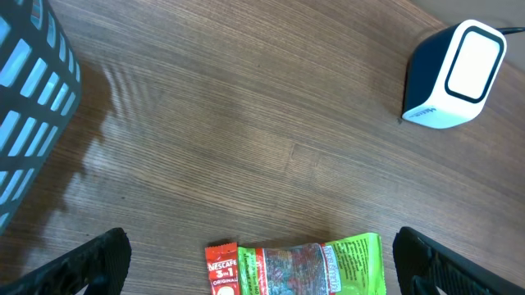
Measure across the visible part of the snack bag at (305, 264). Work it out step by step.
Real size ≈ 16.3 cm
Opposite edges: (239, 264), (382, 264)
Size in pixels = 382 - 239 = 143 px
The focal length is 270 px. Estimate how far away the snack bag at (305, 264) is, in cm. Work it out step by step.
Distance from the camera = focal length * real size / size in pixels = 270 * 16.3 / 143 = 30.8 cm
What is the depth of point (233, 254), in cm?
28.8
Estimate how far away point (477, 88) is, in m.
0.339
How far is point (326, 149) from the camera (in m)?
0.345
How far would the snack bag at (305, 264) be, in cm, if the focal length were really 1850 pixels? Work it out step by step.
Distance from the camera = focal length * real size / size in pixels = 1850 * 16.3 / 143 = 210.9 cm
